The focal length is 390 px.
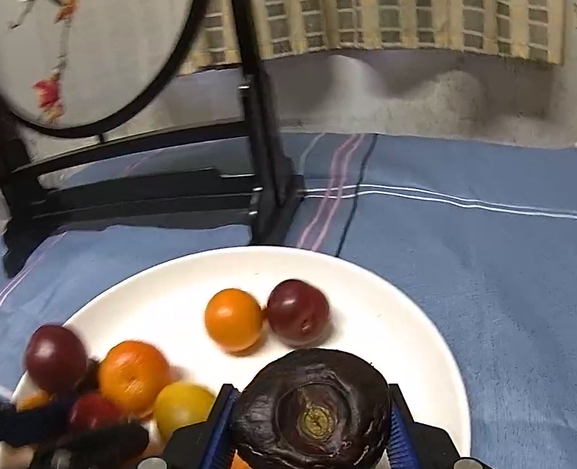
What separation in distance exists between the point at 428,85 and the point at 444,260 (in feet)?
2.43

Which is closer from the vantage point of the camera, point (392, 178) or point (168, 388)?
point (168, 388)

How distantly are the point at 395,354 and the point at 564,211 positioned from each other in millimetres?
262

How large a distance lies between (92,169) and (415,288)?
0.58 m

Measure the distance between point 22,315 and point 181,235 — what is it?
18.2 centimetres

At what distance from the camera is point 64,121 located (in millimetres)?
345

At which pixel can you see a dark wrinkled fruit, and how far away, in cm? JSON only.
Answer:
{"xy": [313, 422], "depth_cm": 9.3}

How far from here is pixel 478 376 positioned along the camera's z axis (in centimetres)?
19.0

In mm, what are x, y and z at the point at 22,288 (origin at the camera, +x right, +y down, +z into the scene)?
(-290, 46, 349)

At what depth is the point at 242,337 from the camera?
0.22m

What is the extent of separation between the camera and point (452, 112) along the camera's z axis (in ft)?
2.90

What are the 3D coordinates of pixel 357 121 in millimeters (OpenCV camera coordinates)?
(174, -298, 982)

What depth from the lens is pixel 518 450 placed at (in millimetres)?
146

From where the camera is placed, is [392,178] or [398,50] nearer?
[392,178]

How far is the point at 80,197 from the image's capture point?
40.1 centimetres

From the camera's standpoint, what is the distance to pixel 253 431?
9.3 cm

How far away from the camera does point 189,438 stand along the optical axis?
8.2cm

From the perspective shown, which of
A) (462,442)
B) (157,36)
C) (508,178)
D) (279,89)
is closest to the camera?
(462,442)
